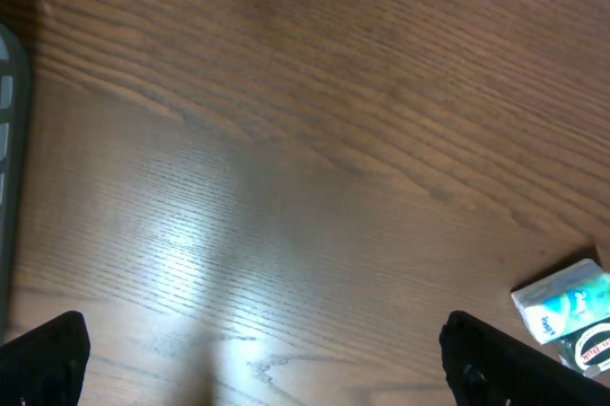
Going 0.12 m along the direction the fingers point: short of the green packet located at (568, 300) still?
Yes
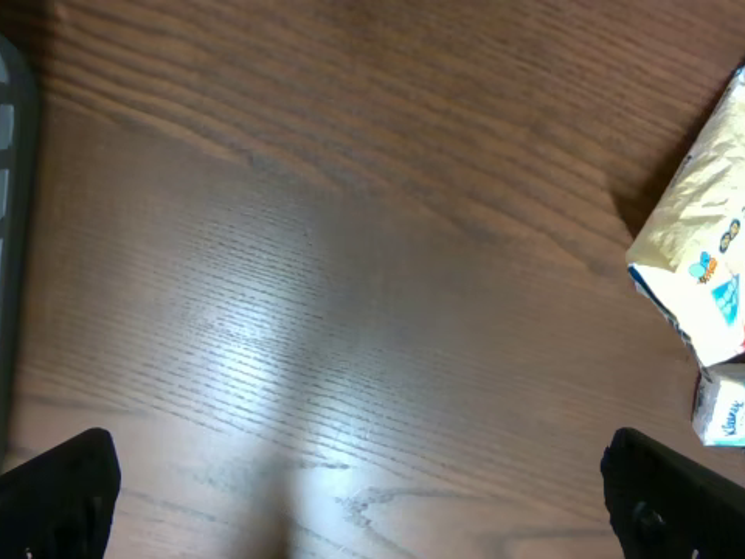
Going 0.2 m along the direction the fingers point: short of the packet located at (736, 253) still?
No
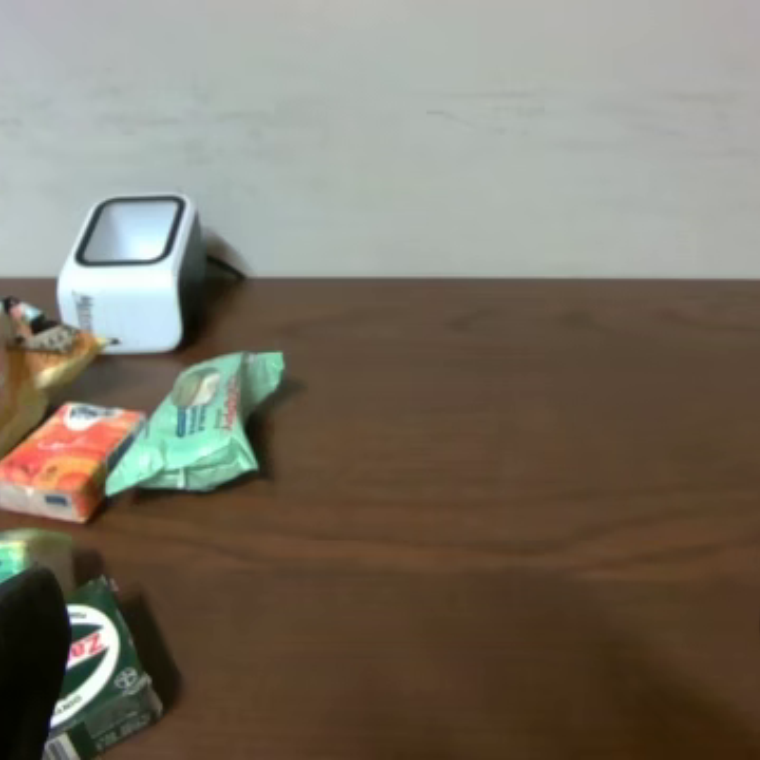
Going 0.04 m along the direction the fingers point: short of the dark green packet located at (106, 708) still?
Yes
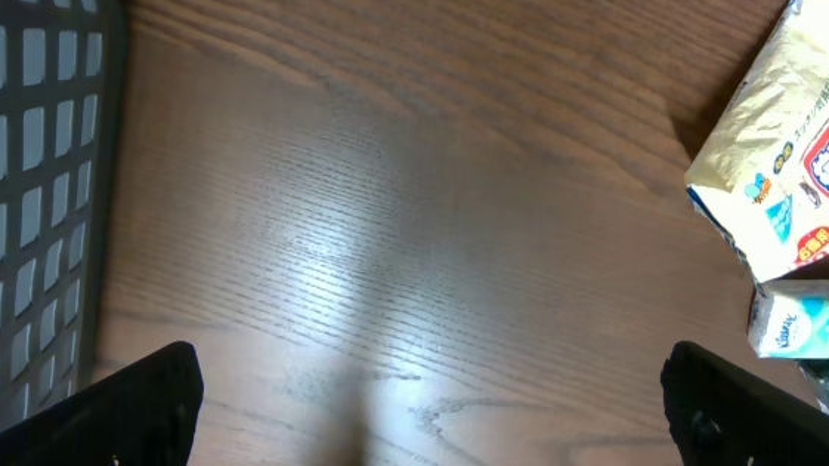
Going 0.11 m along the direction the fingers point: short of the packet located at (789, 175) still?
Yes
